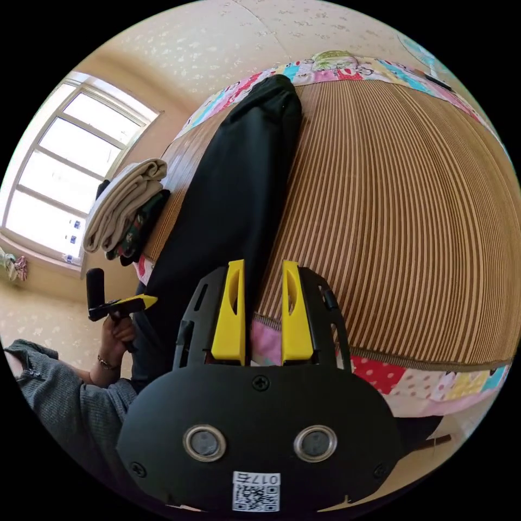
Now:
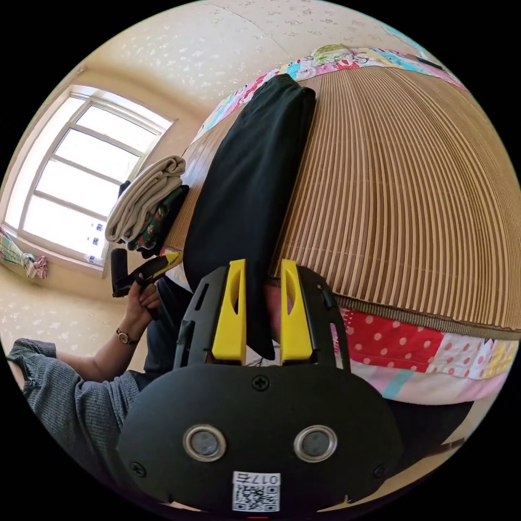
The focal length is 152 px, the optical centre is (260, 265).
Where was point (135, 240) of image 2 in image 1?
[114, 249]
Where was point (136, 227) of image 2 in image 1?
[114, 235]
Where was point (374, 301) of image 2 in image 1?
[351, 346]
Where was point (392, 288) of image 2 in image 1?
[367, 336]
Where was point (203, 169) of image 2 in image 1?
[188, 169]
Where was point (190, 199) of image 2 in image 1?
[173, 204]
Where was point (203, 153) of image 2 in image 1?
[186, 153]
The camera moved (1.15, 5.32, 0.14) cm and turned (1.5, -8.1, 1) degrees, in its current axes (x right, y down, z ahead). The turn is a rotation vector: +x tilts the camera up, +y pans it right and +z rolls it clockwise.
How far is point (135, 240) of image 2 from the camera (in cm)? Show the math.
Match in image 1: (114, 249)
Lens distortion: too large to triangulate
Estimated depth ≈ 41.7 cm
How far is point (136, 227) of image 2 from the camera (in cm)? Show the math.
Match in image 1: (114, 235)
Lens distortion: too large to triangulate
Estimated depth ≈ 39.8 cm
